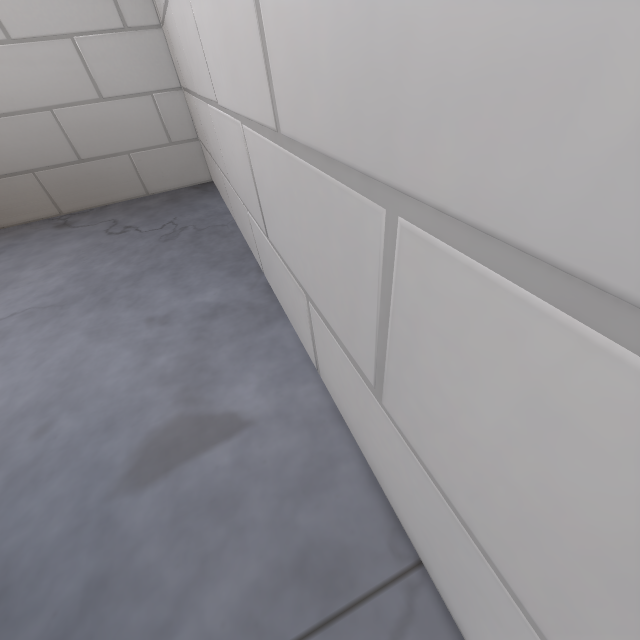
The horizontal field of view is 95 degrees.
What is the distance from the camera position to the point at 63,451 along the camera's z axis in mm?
569

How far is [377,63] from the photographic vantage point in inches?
5.93

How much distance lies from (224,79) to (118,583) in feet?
2.609

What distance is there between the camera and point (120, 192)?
1.650 metres

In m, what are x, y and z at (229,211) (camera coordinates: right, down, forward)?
(-0.434, -0.520, 1.402)

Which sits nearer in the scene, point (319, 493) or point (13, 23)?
point (319, 493)

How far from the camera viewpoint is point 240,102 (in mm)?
450

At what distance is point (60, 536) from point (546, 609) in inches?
25.17

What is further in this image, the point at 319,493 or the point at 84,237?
the point at 84,237

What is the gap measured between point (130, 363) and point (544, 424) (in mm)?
826

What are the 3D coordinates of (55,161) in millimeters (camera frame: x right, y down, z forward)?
(-1328, -796, 1469)

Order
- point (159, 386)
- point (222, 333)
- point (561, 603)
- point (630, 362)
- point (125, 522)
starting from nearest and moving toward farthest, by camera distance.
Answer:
point (630, 362) → point (561, 603) → point (125, 522) → point (159, 386) → point (222, 333)

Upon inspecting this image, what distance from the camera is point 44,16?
3.939ft

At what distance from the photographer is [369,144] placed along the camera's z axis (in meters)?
0.181

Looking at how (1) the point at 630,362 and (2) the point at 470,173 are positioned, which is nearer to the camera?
(1) the point at 630,362

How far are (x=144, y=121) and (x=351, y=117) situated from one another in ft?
6.068

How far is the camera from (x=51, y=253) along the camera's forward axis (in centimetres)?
125.2

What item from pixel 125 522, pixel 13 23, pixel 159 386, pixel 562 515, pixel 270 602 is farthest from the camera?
pixel 13 23

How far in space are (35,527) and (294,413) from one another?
1.480ft

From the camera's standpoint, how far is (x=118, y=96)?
1423 millimetres

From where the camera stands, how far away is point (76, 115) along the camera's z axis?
1.404m

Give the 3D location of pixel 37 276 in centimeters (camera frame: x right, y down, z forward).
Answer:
(-107.3, -16.5, 111.1)

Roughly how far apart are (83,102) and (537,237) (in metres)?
2.023
